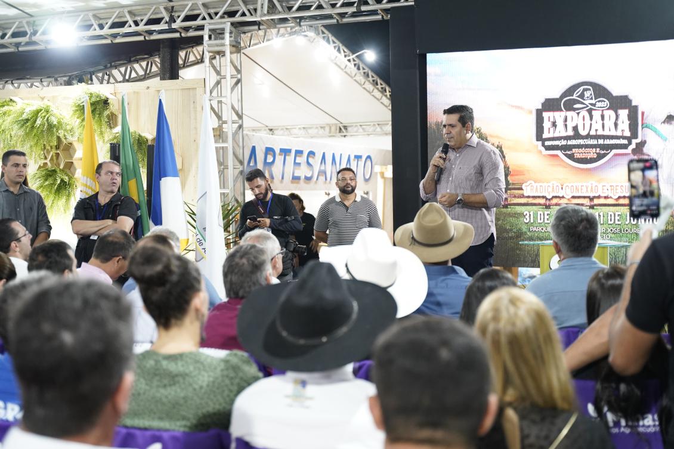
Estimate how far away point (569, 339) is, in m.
2.25
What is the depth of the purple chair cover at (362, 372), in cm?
204.9
